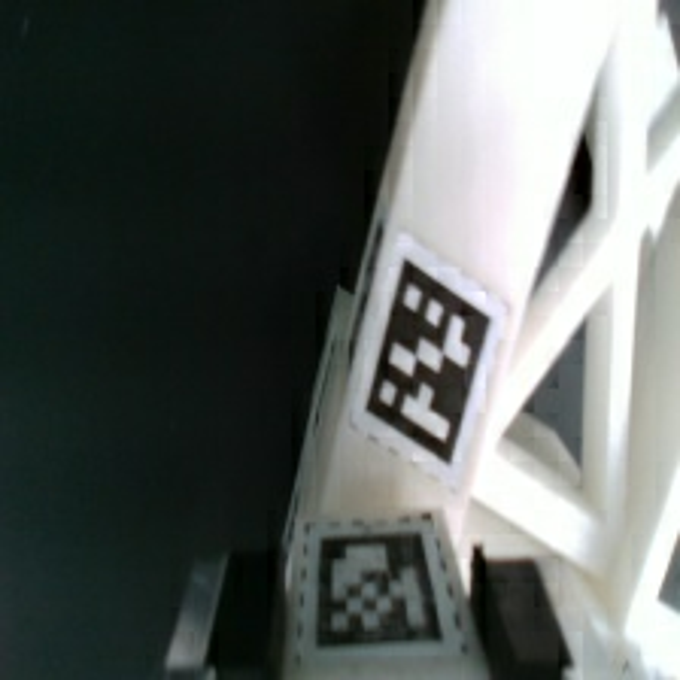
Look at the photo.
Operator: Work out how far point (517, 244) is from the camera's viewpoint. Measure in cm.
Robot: 9.6 cm
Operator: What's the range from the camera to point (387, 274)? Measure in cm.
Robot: 9.7 cm
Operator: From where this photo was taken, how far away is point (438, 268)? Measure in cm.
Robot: 9.7 cm
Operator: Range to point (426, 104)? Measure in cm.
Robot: 9.3 cm
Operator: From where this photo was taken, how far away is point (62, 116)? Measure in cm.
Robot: 19.0 cm
